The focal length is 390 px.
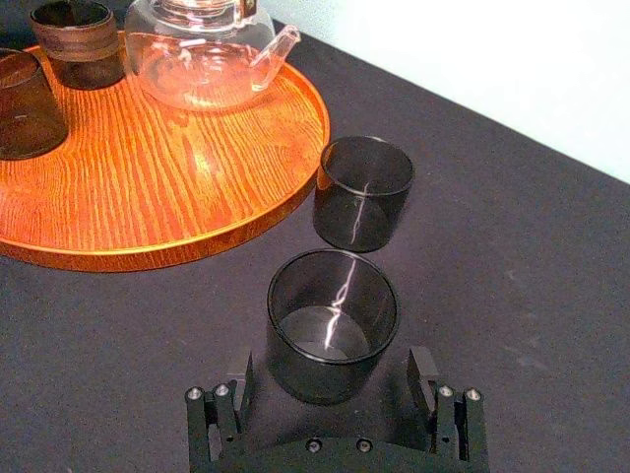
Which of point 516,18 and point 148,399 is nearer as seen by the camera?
point 148,399

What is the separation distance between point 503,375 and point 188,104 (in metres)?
0.335

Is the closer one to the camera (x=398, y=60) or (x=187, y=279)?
(x=187, y=279)

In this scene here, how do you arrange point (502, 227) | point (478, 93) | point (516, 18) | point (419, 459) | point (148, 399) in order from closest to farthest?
point (419, 459) → point (148, 399) → point (502, 227) → point (516, 18) → point (478, 93)

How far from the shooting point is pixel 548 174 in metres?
0.376

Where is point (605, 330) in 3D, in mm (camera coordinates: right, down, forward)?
(198, 60, 263)

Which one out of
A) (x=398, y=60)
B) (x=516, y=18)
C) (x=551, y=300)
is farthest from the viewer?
(x=398, y=60)

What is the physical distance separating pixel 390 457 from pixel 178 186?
9.97 inches

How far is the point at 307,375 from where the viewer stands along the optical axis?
185 millimetres

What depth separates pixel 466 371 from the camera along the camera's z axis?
23.3 centimetres

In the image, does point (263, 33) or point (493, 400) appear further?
point (263, 33)

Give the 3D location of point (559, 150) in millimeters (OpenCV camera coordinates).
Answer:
(266, -101, 421)

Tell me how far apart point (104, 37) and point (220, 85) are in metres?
0.121

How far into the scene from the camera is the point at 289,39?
321mm

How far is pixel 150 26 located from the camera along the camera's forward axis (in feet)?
1.091

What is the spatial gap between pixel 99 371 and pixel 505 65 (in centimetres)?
45.5

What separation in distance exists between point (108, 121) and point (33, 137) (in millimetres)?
67

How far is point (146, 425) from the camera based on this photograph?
0.195m

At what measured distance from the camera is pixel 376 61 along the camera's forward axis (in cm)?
49.6

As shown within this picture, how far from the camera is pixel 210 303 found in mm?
245

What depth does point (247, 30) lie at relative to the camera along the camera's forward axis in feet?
1.102

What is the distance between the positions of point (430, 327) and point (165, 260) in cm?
17.7

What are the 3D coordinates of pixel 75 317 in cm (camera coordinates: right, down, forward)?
(-14.4, 4.5, 22.8)
